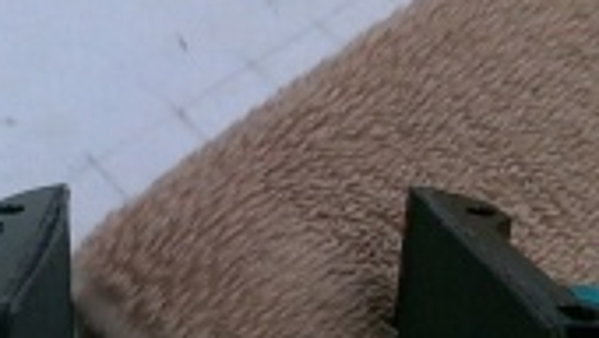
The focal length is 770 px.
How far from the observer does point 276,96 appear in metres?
0.141

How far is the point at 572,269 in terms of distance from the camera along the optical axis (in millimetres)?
119

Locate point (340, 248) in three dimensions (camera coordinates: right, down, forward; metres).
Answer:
(0.005, 0.011, 0.109)

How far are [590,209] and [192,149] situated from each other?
66 mm

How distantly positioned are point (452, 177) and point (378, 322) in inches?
1.31

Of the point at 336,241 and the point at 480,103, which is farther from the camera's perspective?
the point at 480,103

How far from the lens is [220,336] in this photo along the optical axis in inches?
3.69

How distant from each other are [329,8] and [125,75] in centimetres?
4.9

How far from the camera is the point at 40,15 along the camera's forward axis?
0.148 m

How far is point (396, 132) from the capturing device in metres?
0.129

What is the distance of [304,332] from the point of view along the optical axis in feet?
0.322

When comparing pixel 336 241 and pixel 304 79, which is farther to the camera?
pixel 304 79

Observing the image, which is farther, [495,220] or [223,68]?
[223,68]

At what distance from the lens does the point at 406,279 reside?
99 mm

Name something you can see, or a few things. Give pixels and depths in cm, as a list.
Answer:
- towel (558, 89): 15.1 cm

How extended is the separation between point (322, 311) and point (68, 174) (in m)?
0.054

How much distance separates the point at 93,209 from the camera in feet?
0.412

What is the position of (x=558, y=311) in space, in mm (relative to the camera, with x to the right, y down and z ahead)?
(23, 13, 73)
